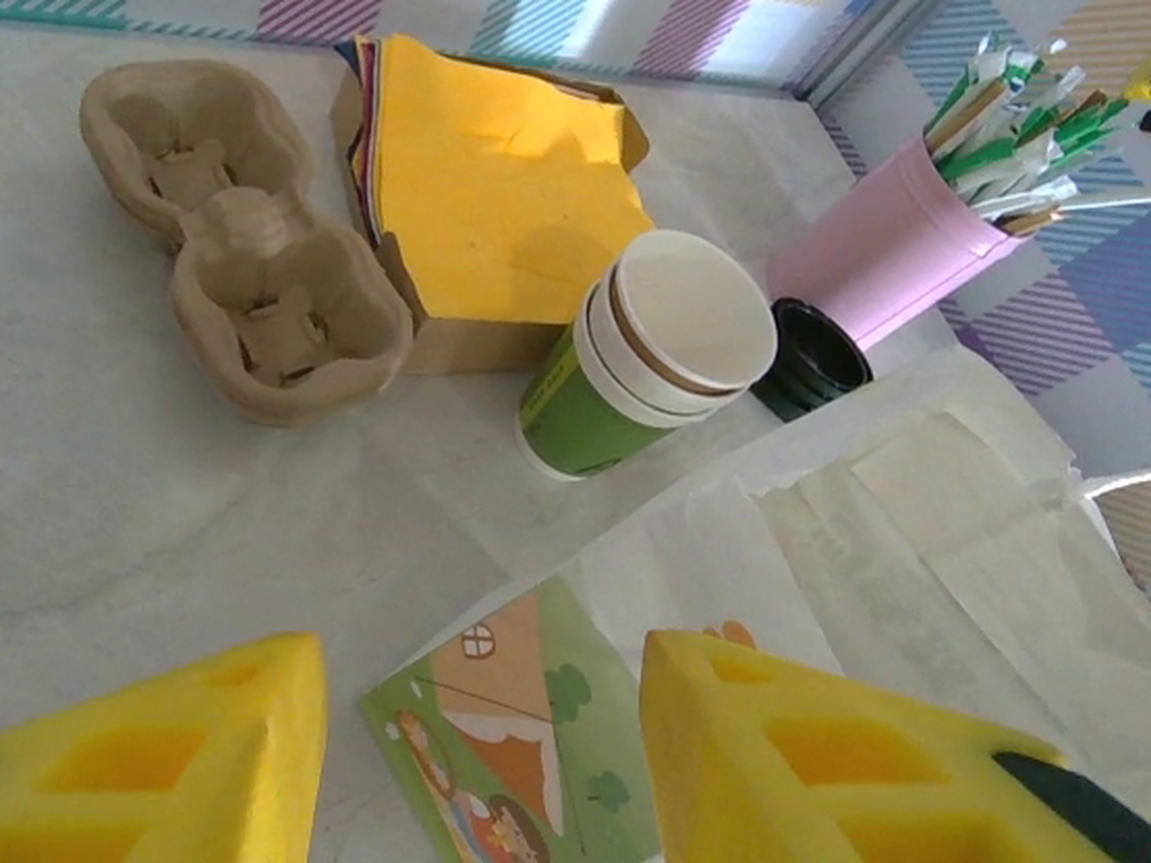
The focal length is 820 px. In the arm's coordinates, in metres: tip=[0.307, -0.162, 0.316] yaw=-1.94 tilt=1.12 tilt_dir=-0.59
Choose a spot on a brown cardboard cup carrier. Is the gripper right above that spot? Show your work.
Brown cardboard cup carrier: pixel (291, 314)
Spot straight below the gripper: (173, 861)
Error right in the image ≈ 0.009 m
Error up in the image ≈ 0.252 m
Image right, in the arm's axes = (cos(yaw), sin(yaw)) = (cos(-1.94), sin(-1.94)) = (-0.361, -0.933)
Image up, in the arm's axes = (-sin(yaw), cos(yaw)) = (0.933, -0.361)
Move = error right * image right + error up * image up = 0.009 * (-0.361, -0.933) + 0.252 * (0.933, -0.361) = (0.232, -0.099) m
New position = tip + move = (0.307, -0.162) + (0.232, -0.099) = (0.539, -0.261) m
Distance to move = sqrt(0.232^2 + (-0.099)^2) = 0.252 m
Lined up (within 0.02 m)? 0.252 >= 0.02, so no
